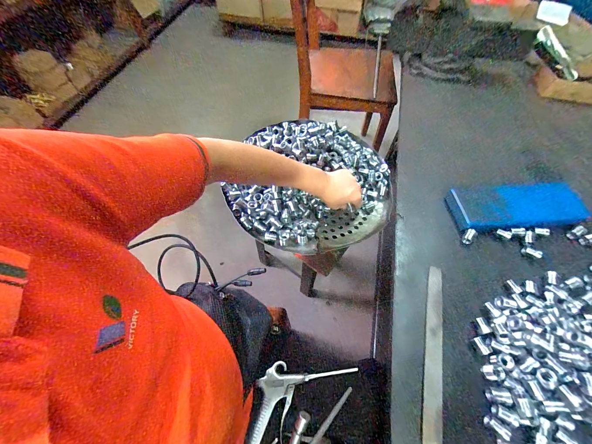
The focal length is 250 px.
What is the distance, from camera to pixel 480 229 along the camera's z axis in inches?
18.57

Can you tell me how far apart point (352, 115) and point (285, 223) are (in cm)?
118.1

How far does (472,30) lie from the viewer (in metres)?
0.724

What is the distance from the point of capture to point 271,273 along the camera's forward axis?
3.361 feet

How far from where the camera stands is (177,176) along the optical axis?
0.294m

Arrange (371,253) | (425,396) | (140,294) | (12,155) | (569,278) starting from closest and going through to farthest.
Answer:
1. (12,155)
2. (140,294)
3. (425,396)
4. (569,278)
5. (371,253)

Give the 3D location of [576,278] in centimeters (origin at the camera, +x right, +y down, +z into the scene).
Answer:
(48.0, 9.8, 42.7)

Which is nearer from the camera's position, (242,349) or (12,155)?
(12,155)

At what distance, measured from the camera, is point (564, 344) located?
0.348 meters

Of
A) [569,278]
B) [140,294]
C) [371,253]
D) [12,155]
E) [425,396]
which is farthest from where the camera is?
[371,253]

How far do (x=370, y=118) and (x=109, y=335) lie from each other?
153.8 centimetres

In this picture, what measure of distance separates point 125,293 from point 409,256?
0.439 meters

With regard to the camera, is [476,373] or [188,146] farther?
[476,373]

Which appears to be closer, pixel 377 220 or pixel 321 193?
pixel 321 193

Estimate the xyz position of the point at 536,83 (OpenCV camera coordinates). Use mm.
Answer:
(700, -402, 724)

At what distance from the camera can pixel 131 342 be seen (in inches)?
8.58

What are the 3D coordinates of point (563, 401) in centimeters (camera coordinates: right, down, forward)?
(34.7, 23.3, 32.2)

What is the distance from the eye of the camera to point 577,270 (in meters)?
0.438

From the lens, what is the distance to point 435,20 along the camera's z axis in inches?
30.05

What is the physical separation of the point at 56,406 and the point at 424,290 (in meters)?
0.459

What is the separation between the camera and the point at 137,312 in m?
0.231

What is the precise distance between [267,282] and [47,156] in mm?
898

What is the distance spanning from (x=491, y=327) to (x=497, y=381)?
0.233 feet
